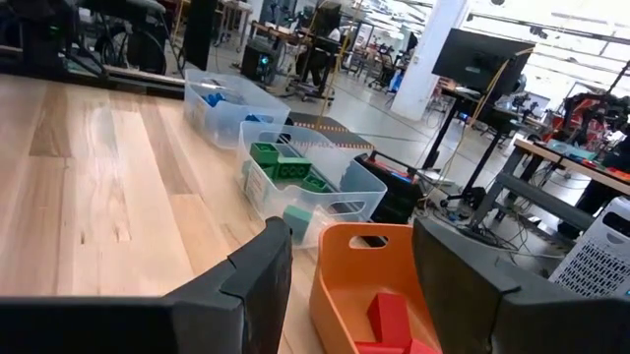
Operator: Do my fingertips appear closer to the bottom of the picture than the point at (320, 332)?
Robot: No.
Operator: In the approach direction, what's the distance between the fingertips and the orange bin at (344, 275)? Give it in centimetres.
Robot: 16.8 centimetres forward.
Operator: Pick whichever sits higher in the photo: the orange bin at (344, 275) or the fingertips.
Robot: The fingertips.
